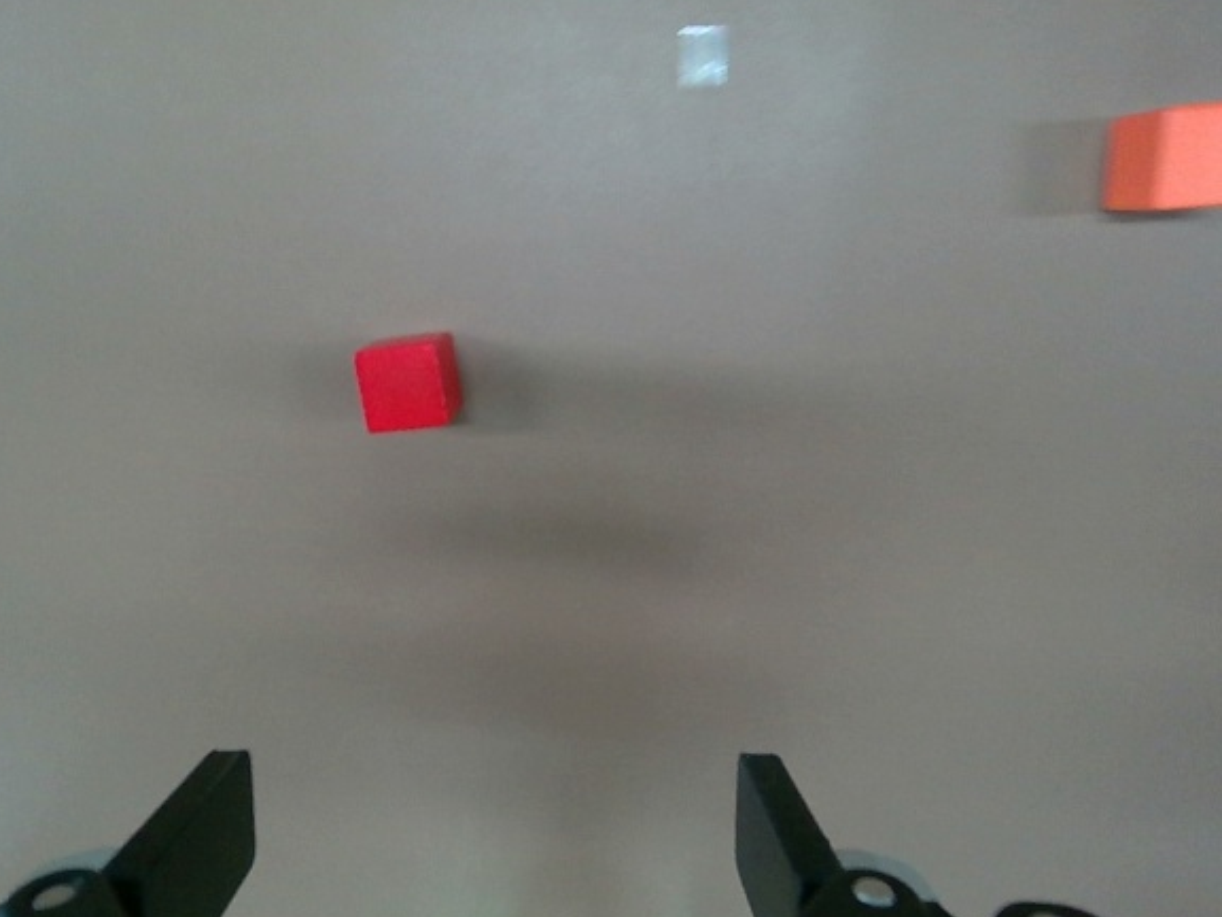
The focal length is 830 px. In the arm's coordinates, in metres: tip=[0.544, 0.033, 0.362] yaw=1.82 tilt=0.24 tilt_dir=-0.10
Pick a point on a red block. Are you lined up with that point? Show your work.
Red block: pixel (408, 376)
Where the gripper would land: (580, 379)
Offset right in the picture ≈ -0.097 m
Offset up in the picture ≈ 0.012 m
Picture right, in the arm's axes = (cos(yaw), sin(yaw)) = (cos(1.82), sin(1.82)) = (-0.247, 0.969)
Picture up, in the arm's axes = (-sin(yaw), cos(yaw)) = (-0.969, -0.247)
Move = offset right × picture right + offset up × picture up = -0.097 × (-0.247, 0.969) + 0.012 × (-0.969, -0.247) = (0.012, -0.097) m
Goal = tip + move = (0.544, 0.033) + (0.012, -0.097) = (0.556, -0.064) m
Length of the move = √(0.012² + (-0.097)²) = 0.098 m
Lined up (within 0.02 m)? 0.098 ≥ 0.02, so no
